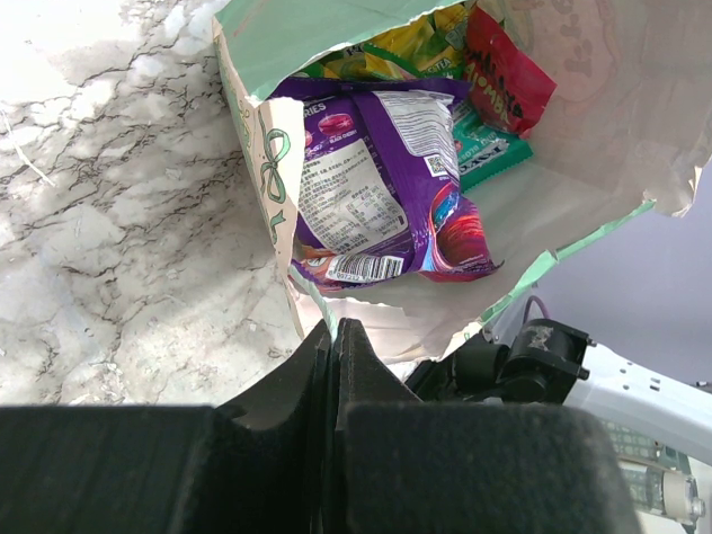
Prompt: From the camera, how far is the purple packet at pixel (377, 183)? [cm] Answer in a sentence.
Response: The camera is 21.8 cm from the purple packet at pixel (377, 183).

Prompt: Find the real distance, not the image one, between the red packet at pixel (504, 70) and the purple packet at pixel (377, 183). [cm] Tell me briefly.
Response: 11.7 cm or so.

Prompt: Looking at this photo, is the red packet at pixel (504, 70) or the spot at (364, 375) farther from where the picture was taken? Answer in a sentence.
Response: I think the red packet at pixel (504, 70).

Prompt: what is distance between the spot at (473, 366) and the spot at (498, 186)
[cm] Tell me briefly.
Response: Roughly 28.7 cm.

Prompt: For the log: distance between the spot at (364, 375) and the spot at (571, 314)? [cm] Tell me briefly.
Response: Estimated: 76.3 cm.

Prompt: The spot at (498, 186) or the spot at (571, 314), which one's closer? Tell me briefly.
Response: The spot at (498, 186), it seems.

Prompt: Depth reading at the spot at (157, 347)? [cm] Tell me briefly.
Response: About 28.0 cm from the camera.

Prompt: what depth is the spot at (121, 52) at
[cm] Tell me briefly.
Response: Looks like 28.1 cm.

